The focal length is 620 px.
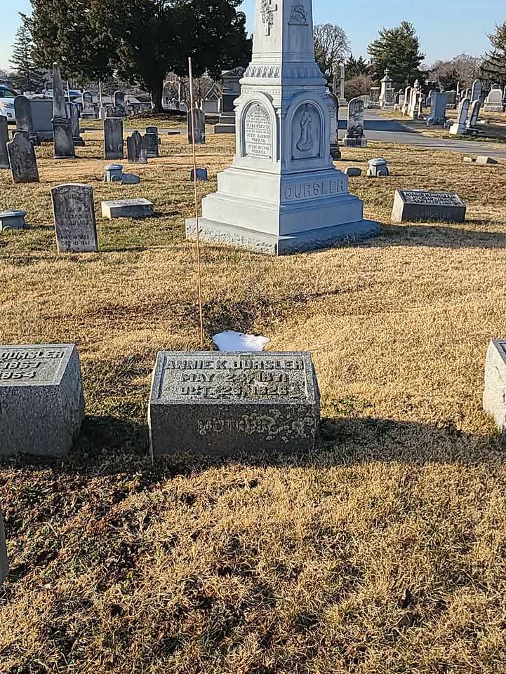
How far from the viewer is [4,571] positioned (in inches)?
109

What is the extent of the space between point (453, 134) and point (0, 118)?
18369 millimetres

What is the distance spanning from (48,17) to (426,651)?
3383 cm

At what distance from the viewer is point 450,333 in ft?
18.5

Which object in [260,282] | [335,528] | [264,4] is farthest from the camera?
[264,4]

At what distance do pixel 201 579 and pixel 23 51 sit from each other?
71814 millimetres

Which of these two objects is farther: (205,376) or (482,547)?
(205,376)

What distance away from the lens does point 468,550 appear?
3.04 meters

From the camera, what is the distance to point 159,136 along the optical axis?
24184 millimetres

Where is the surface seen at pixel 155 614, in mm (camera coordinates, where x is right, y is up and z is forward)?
(-432, -1230, 2746)

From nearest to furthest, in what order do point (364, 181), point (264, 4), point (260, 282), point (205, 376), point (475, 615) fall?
point (475, 615) < point (205, 376) < point (260, 282) < point (264, 4) < point (364, 181)

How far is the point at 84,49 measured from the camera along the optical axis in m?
29.7

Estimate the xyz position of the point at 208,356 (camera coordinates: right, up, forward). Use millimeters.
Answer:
(-291, -130, 4102)

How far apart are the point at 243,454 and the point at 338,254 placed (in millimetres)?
5131

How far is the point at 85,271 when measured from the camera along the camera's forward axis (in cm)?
799

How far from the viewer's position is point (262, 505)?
3393 mm

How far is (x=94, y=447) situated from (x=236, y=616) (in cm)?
172

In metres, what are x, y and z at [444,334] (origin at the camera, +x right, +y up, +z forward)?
(1.73, 0.02, 5.61)

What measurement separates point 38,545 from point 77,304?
153 inches

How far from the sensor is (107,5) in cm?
2823

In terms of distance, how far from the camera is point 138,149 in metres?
17.1

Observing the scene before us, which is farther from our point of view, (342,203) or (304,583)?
(342,203)

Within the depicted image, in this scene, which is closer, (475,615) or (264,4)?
(475,615)
